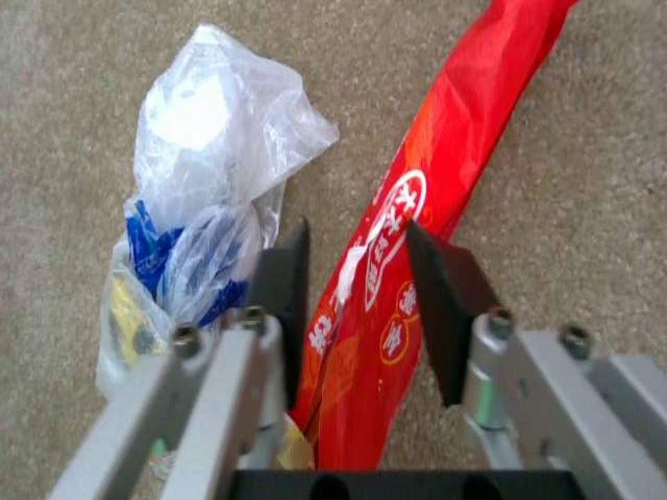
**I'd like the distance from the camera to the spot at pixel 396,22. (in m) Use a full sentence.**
From the lens, the spot at pixel 396,22 is about 0.192m away.

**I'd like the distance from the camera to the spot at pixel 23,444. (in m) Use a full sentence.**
From the lens, the spot at pixel 23,444 is about 0.255m away.

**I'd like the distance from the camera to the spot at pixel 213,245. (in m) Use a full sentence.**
From the lens, the spot at pixel 213,245 is about 0.158m away.

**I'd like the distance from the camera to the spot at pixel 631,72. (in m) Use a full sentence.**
From the lens, the spot at pixel 631,72 is about 0.149m away.

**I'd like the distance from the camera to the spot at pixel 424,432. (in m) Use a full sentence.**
From the lens, the spot at pixel 424,432 is about 0.161m away.

